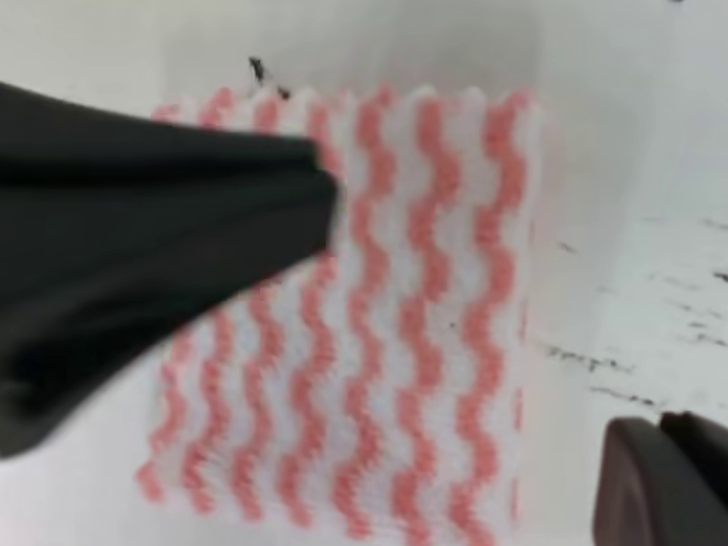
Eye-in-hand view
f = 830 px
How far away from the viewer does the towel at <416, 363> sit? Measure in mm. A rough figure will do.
From where the picture was taken, the towel at <416, 363> is about 208 millimeters away.
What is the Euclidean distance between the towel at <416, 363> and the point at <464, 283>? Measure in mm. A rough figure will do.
Measured in 3D, the distance from the towel at <416, 363> to the point at <464, 283> is 23 millimeters.
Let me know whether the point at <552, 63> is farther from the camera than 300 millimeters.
No.
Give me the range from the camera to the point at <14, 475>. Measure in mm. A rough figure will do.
The distance from the camera to the point at <14, 475> is 250 millimeters.
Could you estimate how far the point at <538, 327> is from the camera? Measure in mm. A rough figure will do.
The point at <538, 327> has a depth from the camera of 204 millimeters.
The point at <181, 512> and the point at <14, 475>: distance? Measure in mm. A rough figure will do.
The point at <14, 475> lies at a distance from the point at <181, 512> of about 59 millimeters.
